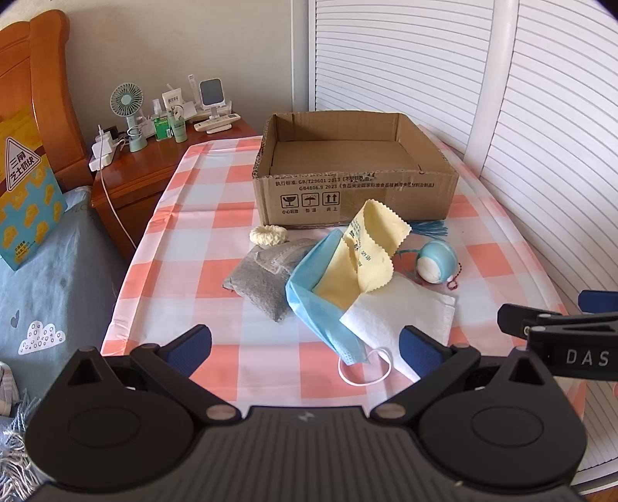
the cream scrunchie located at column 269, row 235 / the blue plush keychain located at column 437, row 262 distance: 7 in.
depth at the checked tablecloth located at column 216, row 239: 14 in.
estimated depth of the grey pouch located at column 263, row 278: 11 in.
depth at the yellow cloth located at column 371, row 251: 10 in.
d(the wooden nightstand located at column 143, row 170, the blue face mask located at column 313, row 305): 24 in.
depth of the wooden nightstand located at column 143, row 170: 24 in.
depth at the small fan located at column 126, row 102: 24 in.
